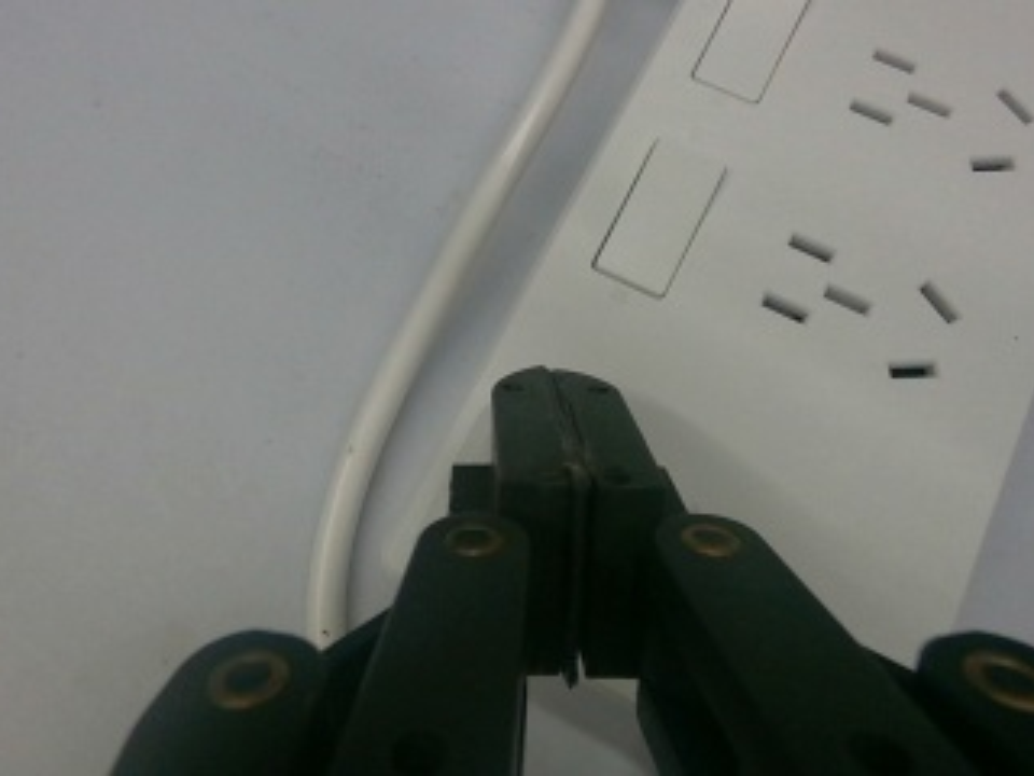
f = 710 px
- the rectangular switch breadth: 0.5 inches
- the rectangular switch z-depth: 4.9 inches
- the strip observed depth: 4.8 inches
